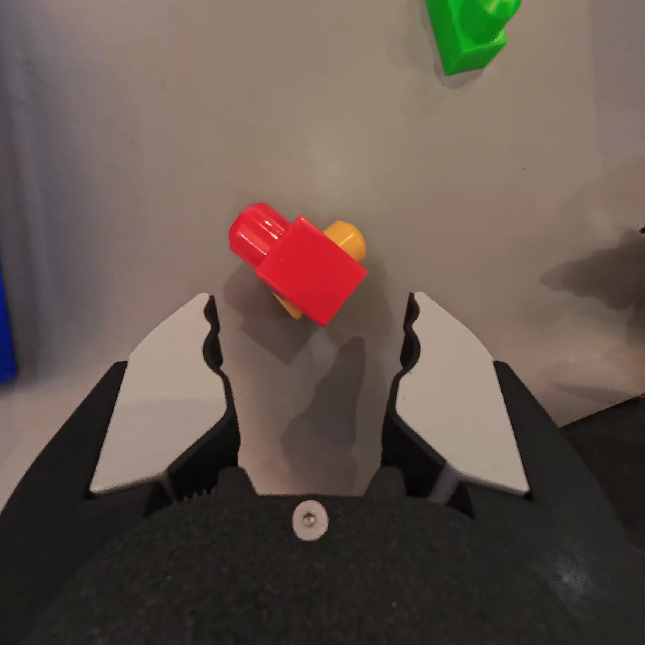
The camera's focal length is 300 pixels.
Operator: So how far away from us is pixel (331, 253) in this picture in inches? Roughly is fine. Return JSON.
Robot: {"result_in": 5}
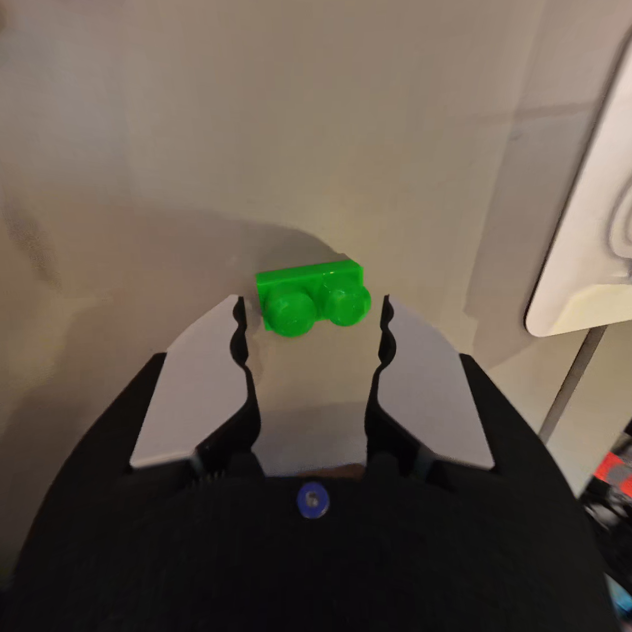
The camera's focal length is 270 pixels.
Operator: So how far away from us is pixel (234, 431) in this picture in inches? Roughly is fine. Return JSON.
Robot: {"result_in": 3}
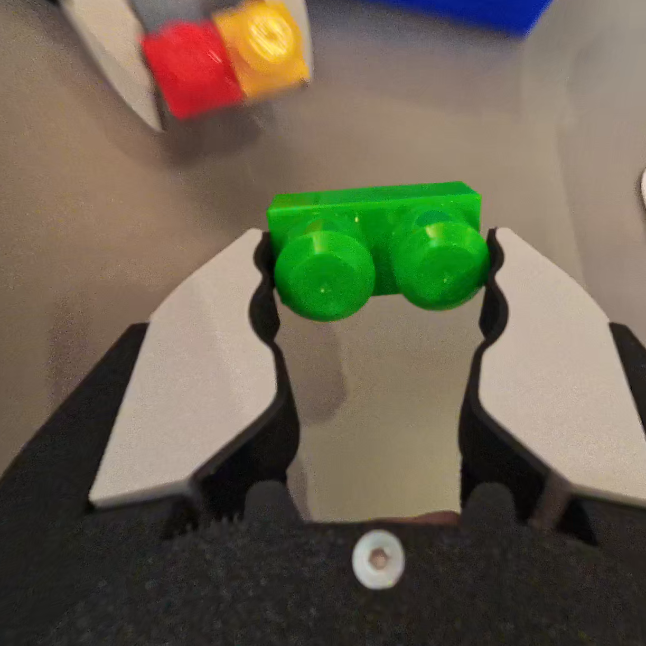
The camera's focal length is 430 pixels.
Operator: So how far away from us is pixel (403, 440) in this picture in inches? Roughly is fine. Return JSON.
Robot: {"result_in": 10}
